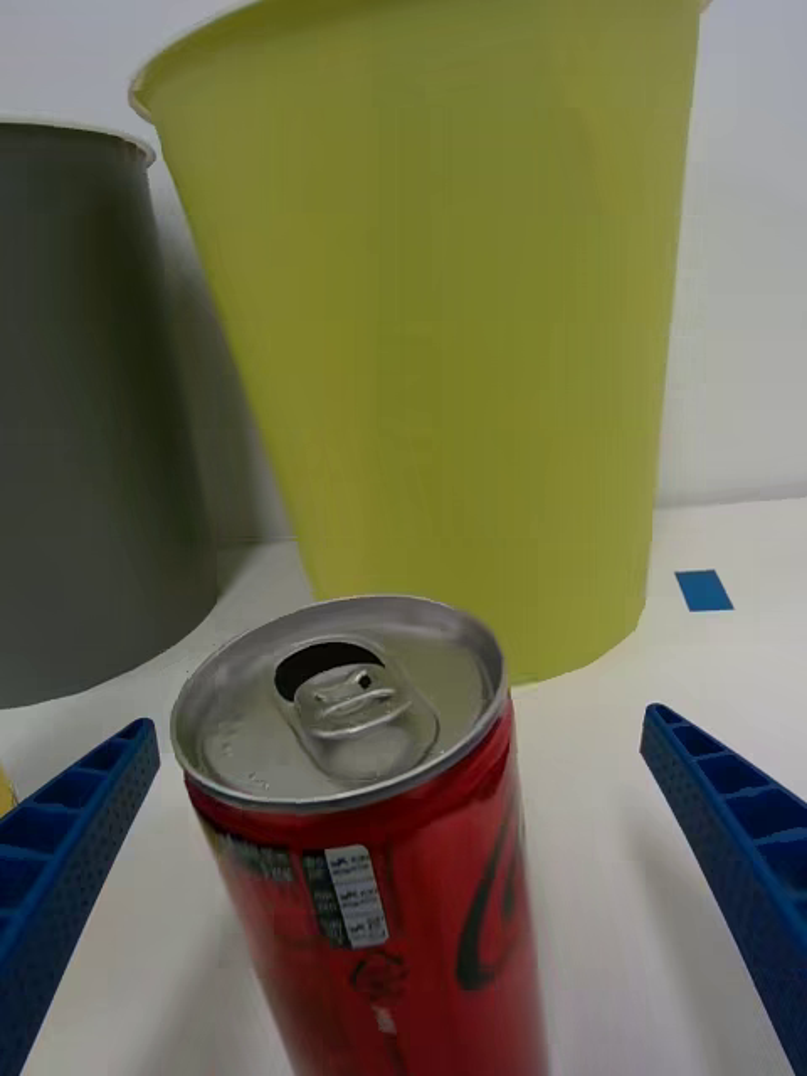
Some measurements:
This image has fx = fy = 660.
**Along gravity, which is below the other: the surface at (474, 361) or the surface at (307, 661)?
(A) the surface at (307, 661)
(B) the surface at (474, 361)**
(A) the surface at (307, 661)

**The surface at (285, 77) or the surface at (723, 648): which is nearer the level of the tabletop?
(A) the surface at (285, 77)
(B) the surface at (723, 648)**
(B) the surface at (723, 648)

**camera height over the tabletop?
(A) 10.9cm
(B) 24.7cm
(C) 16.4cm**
(C) 16.4cm

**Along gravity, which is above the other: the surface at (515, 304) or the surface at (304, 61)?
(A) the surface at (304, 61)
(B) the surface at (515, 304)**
(A) the surface at (304, 61)

